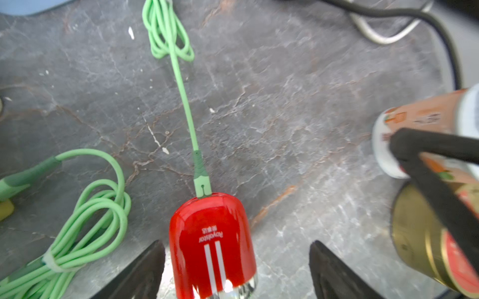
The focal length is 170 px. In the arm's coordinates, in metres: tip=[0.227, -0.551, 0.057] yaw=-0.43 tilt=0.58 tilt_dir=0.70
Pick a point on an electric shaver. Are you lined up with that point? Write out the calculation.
Electric shaver: at (211, 245)
Going straight down, the gripper lands at: (231, 235)
Gap right in the image ≈ -0.014 m
Gap up in the image ≈ -0.004 m
Image right, in the arm's axes = (cos(yaw), sin(yaw)) = (cos(-0.43), sin(-0.43)) = (0.909, -0.417)
Image up, in the arm's axes = (-sin(yaw), cos(yaw)) = (0.417, 0.909)
Move = gap right × image right + gap up × image up = -0.014 × (0.909, -0.417) + (-0.004) × (0.417, 0.909) = (-0.014, 0.002) m
New position = tip + move = (0.227, -0.551) + (-0.014, 0.002) = (0.213, -0.549) m
Length of the move = √((-0.014)² + 0.002²) = 0.014 m
Lined up (within 0.02 m)? 0.014 < 0.02, so yes
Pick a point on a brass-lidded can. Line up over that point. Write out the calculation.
Brass-lidded can: at (419, 233)
Going straight down, the gripper lands at: (231, 235)
Gap right in the image ≈ 0.182 m
Gap up in the image ≈ -0.019 m
Image right, in the arm's axes = (cos(yaw), sin(yaw)) = (cos(-0.43), sin(-0.43)) = (0.909, -0.417)
Image up, in the arm's axes = (-sin(yaw), cos(yaw)) = (0.417, 0.909)
Move = gap right × image right + gap up × image up = 0.182 × (0.909, -0.417) + (-0.019) × (0.417, 0.909) = (0.158, -0.093) m
New position = tip + move = (0.227, -0.551) + (0.158, -0.093) = (0.385, -0.644) m
Length of the move = √(0.158² + (-0.093)²) = 0.183 m
Lined up before moving (within 0.02 m)? 0.183 ≥ 0.02, so no
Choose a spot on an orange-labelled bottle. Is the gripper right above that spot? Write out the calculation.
Orange-labelled bottle: at (419, 121)
Going straight down, the gripper lands at: (231, 235)
Gap right in the image ≈ 0.163 m
Gap up in the image ≈ 0.077 m
Image right, in the arm's axes = (cos(yaw), sin(yaw)) = (cos(-0.43), sin(-0.43)) = (0.909, -0.417)
Image up, in the arm's axes = (-sin(yaw), cos(yaw)) = (0.417, 0.909)
Move = gap right × image right + gap up × image up = 0.163 × (0.909, -0.417) + 0.077 × (0.417, 0.909) = (0.180, 0.002) m
New position = tip + move = (0.227, -0.551) + (0.180, 0.002) = (0.407, -0.549) m
Length of the move = √(0.180² + 0.002²) = 0.180 m
Lined up (within 0.02 m)? 0.180 ≥ 0.02, so no
